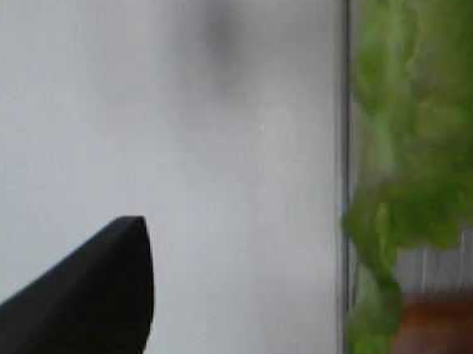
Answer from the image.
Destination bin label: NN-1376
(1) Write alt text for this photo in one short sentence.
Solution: A blurry close-up of a pale surface beside green leaves, with a dark shape in the lower left corner.
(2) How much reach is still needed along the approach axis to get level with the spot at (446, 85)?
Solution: 56 millimetres
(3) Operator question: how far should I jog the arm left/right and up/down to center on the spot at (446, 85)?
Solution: 34 millimetres right; 15 millimetres up
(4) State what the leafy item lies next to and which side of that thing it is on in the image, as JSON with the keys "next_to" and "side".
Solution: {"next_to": "pale flat surface", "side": "right"}
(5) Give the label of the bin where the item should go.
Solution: Bin NN-1376
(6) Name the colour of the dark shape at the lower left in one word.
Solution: Black
